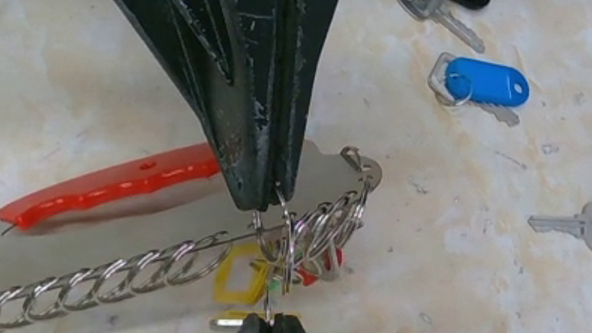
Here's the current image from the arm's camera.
What's the actual width across the blue key? No need to be exact. 0.02 m.
Please tell me the depth of the blue key as seen from the camera. No need to be exact. 0.29 m.
